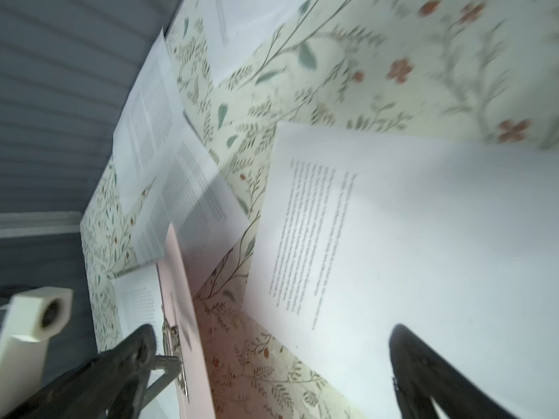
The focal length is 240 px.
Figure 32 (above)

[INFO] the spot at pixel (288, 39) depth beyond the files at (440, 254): 7.1 centimeters
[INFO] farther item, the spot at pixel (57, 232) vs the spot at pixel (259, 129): The spot at pixel (57, 232)
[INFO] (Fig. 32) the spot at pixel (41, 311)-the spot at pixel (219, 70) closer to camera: The spot at pixel (41, 311)
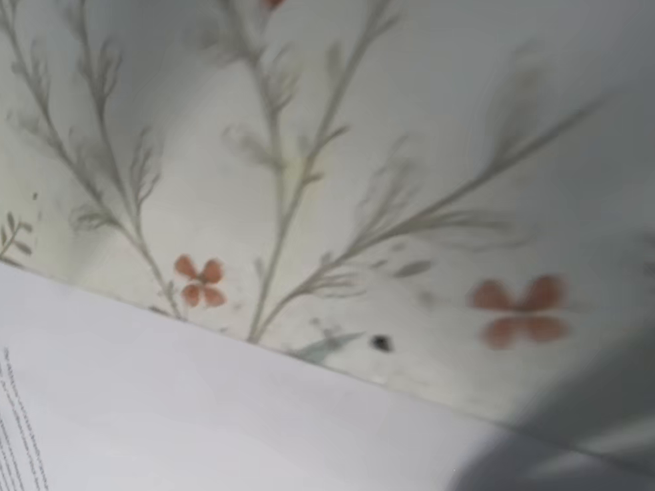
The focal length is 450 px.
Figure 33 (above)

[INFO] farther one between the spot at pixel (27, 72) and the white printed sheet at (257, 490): The white printed sheet at (257, 490)
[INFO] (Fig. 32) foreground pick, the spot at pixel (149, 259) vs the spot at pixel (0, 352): The spot at pixel (0, 352)
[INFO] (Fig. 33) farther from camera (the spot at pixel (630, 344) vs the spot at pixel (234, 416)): The spot at pixel (234, 416)
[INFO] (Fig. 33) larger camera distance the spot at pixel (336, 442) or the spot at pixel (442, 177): The spot at pixel (336, 442)
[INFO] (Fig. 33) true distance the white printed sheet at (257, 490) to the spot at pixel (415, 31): 11.1 centimeters
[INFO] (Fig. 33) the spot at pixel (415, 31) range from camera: 7.4 centimeters
